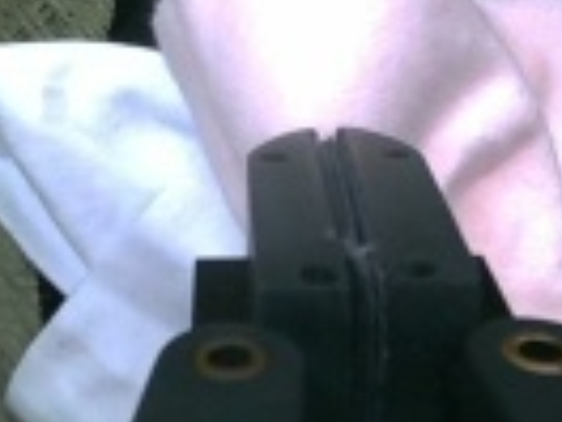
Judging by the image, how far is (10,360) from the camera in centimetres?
27.4

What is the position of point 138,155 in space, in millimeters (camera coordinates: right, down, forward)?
(-39, -15, 251)

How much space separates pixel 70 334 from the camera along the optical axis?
24.3 centimetres

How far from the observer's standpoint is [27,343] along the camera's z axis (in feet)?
0.90

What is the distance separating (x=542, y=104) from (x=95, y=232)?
0.12m

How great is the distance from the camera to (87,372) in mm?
243

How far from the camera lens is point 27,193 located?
255mm

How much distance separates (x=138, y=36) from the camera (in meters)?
0.27

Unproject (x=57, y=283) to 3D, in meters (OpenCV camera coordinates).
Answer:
(-0.061, 0.020, 0.252)

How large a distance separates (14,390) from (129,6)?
115 millimetres

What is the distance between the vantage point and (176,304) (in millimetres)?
242

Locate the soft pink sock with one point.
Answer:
(410, 100)

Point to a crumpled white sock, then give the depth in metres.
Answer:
[78,198], 0.246 metres

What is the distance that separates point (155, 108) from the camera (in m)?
0.25
